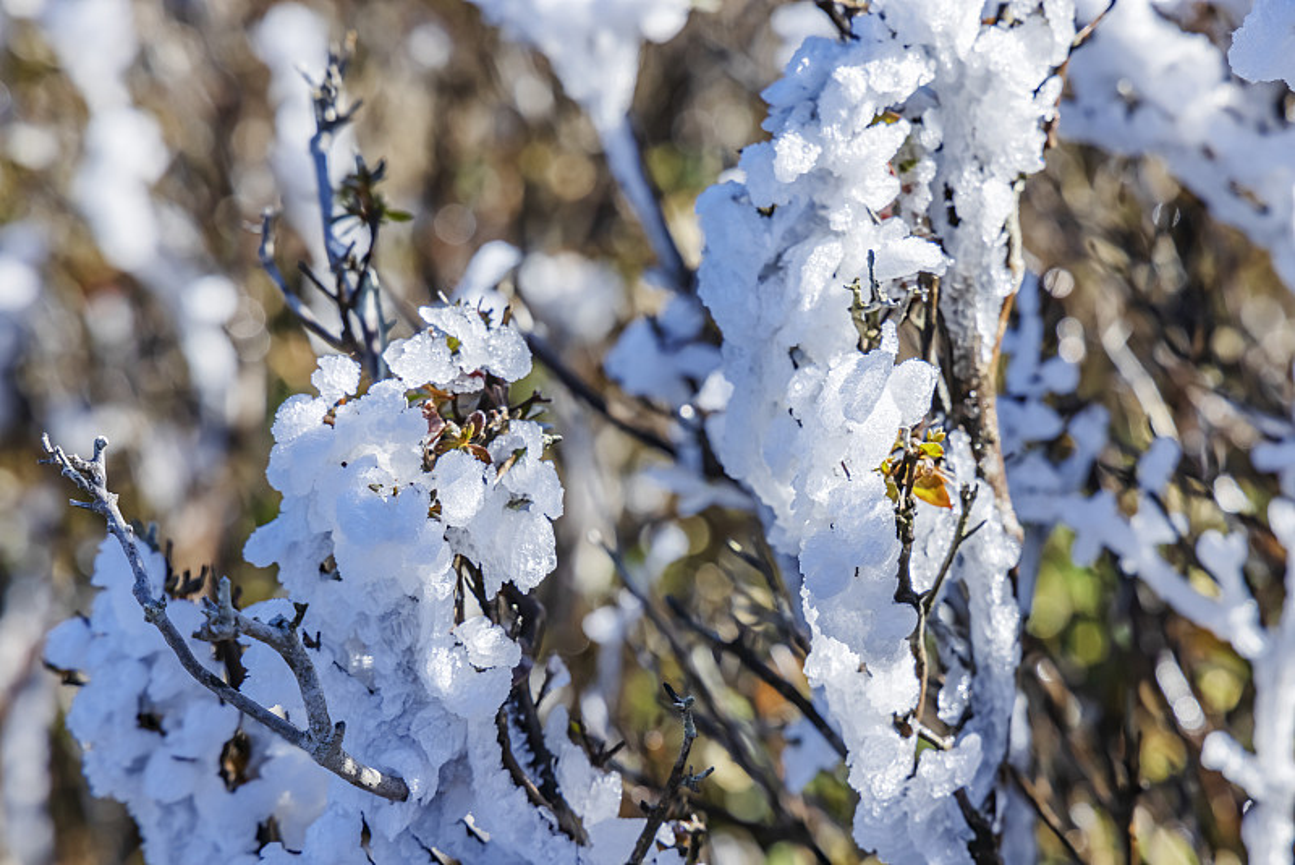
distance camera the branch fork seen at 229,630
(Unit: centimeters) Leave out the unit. 35.9
